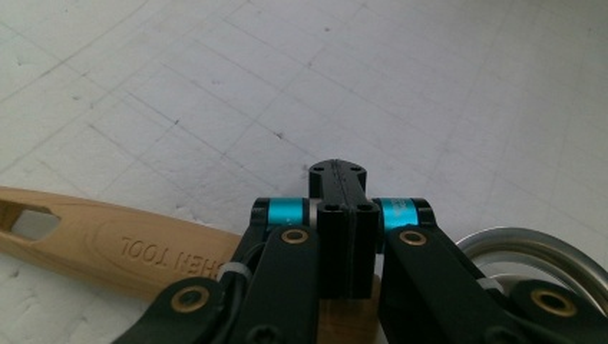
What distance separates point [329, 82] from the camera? 14.2 cm
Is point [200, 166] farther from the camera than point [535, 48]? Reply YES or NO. NO
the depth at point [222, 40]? 14.5 cm
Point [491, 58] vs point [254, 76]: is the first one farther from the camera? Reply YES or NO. YES
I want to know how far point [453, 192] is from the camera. 12.4 cm
